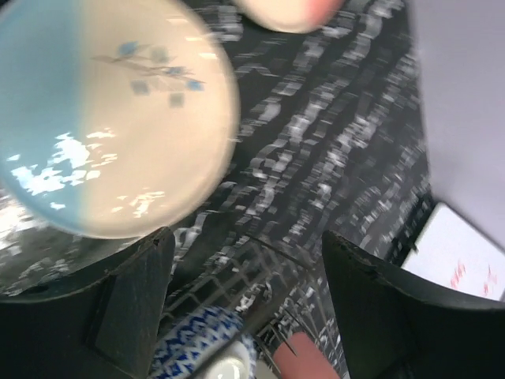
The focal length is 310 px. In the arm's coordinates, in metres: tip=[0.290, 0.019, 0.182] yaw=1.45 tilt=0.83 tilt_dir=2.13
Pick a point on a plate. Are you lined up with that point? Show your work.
Plate: at (120, 92)
Going straight down, the gripper lands at: (126, 158)
Gap right in the picture ≈ 0.002 m
Gap up in the picture ≈ 0.055 m
Picture right, in the arm's axes = (cos(yaw), sin(yaw)) = (cos(1.45), sin(1.45)) = (0.121, 0.993)
Picture up, in the arm's axes = (-sin(yaw), cos(yaw)) = (-0.993, 0.121)
Move = gap right × picture right + gap up × picture up = 0.002 × (0.121, 0.993) + 0.055 × (-0.993, 0.121) = (-0.054, 0.009) m
Goal = tip + move = (0.290, 0.019) + (-0.054, 0.009) = (0.236, 0.028) m
Length of the move = √((-0.054)² + 0.009²) = 0.055 m
Lined up (within 0.02 m)? 0.055 ≥ 0.02, so no
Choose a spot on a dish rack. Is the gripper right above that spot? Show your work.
Dish rack: at (272, 284)
Going straight down, the gripper lands at: (126, 158)
Gap right in the picture ≈ 0.197 m
Gap up in the picture ≈ -0.238 m
Picture right, in the arm's axes = (cos(yaw), sin(yaw)) = (cos(1.45), sin(1.45)) = (0.121, 0.993)
Picture up, in the arm's axes = (-sin(yaw), cos(yaw)) = (-0.993, 0.121)
Move = gap right × picture right + gap up × picture up = 0.197 × (0.121, 0.993) + (-0.238) × (-0.993, 0.121) = (0.260, 0.167) m
Goal = tip + move = (0.290, 0.019) + (0.260, 0.167) = (0.550, 0.186) m
Length of the move = √(0.260² + 0.167²) = 0.309 m
Lined up (within 0.02 m)? 0.309 ≥ 0.02, so no
